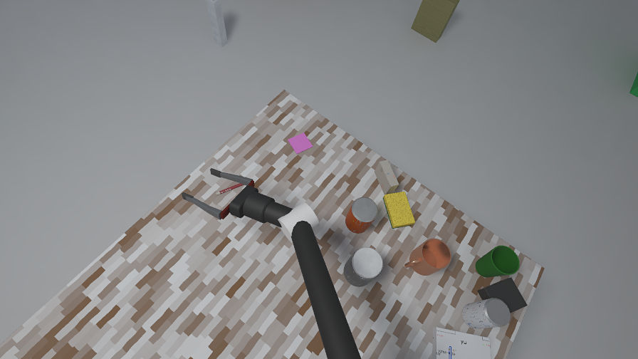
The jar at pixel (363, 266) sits 84.3 centimetres from the camera.
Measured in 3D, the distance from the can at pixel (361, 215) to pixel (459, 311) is 38.5 centimetres.
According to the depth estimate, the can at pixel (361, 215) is 92.2 centimetres from the camera.
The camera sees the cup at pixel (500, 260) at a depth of 97.6 centimetres.
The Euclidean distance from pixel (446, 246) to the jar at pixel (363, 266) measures 25.4 centimetres.
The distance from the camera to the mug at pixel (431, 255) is 100.3 centimetres.
